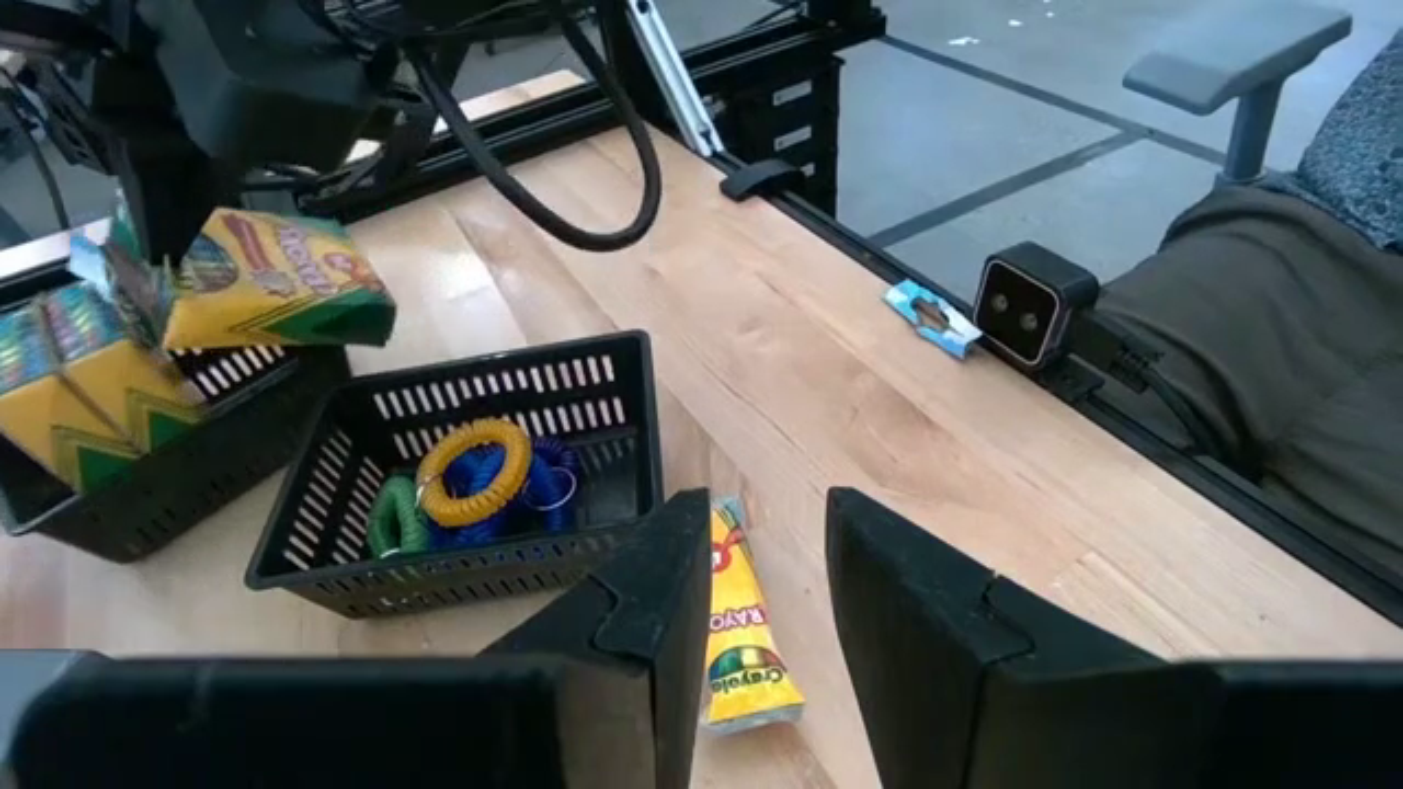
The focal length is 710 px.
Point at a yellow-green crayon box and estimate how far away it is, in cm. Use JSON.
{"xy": [134, 384], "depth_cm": 32.0}
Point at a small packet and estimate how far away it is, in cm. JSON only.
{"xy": [757, 700], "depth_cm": 23.4}
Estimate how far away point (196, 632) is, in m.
0.31
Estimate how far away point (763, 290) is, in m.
0.44
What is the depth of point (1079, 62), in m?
2.54
